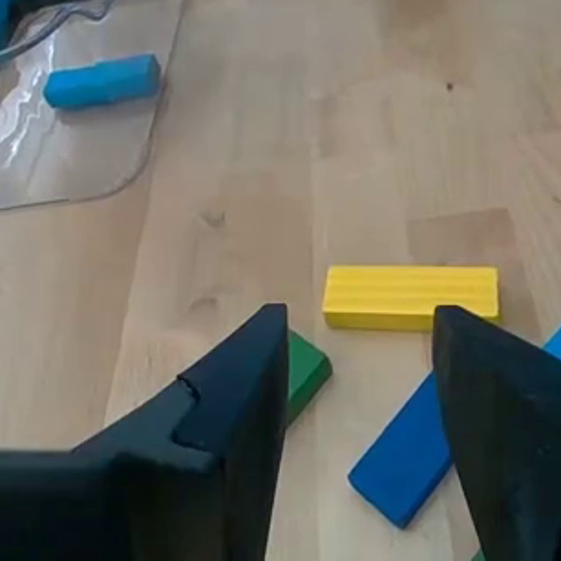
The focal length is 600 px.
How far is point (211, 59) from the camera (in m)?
0.405
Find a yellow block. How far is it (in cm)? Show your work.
Position in the image: (379, 296)
Edges: (324, 297), (497, 297)
Size in pixels = 497 - 324 = 173 px
Actual size ≈ 7.1 cm
Depth = focal length * actual size / size in pixels = 600 * 7.1 / 173 = 24.6 cm
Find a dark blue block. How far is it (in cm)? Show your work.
Position in the image: (402, 466)
Edges: (385, 427), (442, 473)
Size in pixels = sqrt((442 - 385)^2 + (473 - 427)^2) = 73 px
Actual size ≈ 2.5 cm
Depth = focal length * actual size / size in pixels = 600 * 2.5 / 73 = 20.5 cm
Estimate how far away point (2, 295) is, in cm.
31.5
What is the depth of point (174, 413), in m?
0.066
